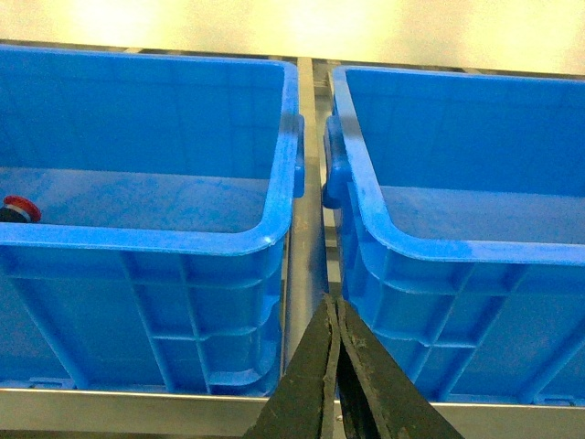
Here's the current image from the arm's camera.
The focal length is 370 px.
Comparing the surface at column 32, row 369 and the surface at column 260, row 166, the smaller distance from the camera belongs to the surface at column 32, row 369.
Taking depth into account, the surface at column 47, row 90 and the surface at column 106, row 359 are 14.0 inches apart.
The surface at column 106, row 359 appears at a camera distance of 9.6 inches.
Out of the surface at column 47, row 90 and the surface at column 266, row 347, closest to the camera is the surface at column 266, row 347.
In terms of distance to the camera, between the surface at column 36, row 121 and the surface at column 400, row 255 the larger belongs to the surface at column 36, row 121.
The 3D distance between the surface at column 400, row 255 and the surface at column 260, row 166 comes to 13.4 inches.
